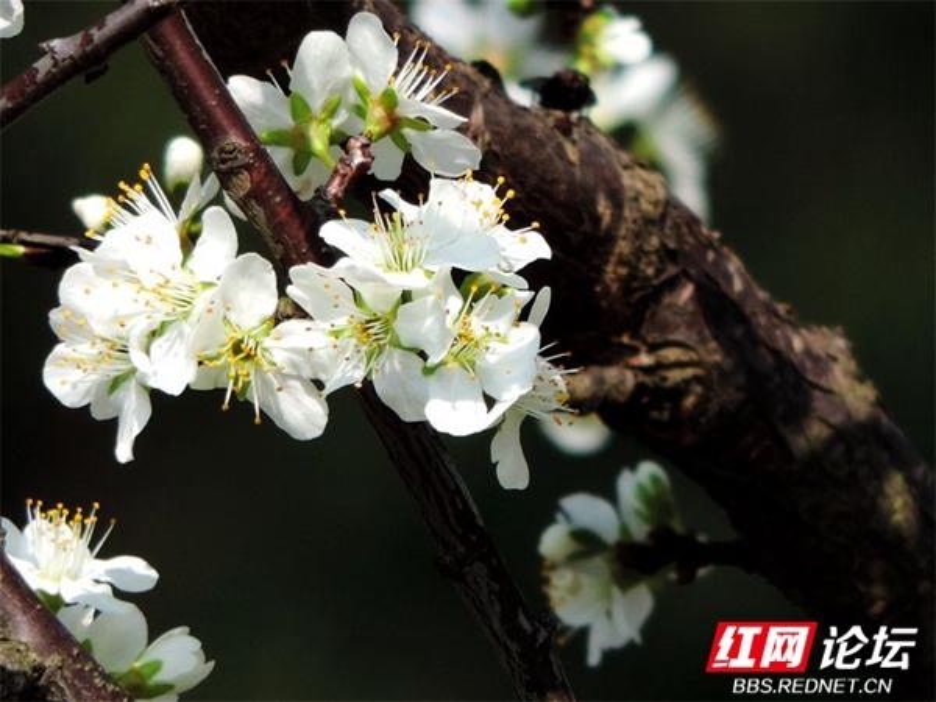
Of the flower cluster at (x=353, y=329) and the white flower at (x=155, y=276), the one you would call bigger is the flower cluster.
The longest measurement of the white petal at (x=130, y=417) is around 1 cm.
